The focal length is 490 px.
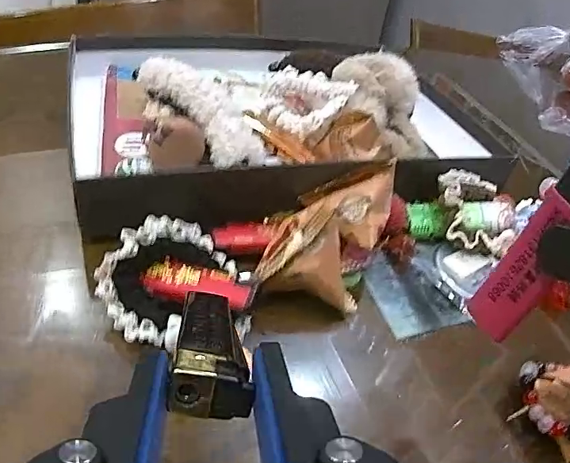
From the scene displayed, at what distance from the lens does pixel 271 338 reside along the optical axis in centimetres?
23.1

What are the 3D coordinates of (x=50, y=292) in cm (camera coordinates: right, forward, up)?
(-11.5, 22.1, -3.1)

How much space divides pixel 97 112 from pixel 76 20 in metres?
0.285

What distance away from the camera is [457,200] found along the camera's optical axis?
0.291 metres

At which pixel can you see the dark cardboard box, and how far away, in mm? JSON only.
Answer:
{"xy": [223, 193], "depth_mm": 263}

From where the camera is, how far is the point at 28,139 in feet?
1.031

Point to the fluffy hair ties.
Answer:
[223,114]

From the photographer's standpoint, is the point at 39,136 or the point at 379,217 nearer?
the point at 379,217

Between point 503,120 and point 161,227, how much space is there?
17.76 inches

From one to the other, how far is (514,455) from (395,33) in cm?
153.4

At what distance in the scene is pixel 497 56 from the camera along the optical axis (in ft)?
2.825

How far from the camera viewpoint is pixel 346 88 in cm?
32.4

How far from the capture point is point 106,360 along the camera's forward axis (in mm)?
202

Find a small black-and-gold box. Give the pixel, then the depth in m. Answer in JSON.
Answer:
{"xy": [209, 364], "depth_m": 0.112}

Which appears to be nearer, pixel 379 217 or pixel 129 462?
pixel 129 462

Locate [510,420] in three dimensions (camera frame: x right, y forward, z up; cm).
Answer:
(11.9, 22.0, -9.5)

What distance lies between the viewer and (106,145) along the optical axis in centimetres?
30.4

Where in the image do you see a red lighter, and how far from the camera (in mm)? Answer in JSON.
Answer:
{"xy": [521, 269], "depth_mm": 167}

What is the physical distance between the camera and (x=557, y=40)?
780 mm

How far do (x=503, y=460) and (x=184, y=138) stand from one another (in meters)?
0.244
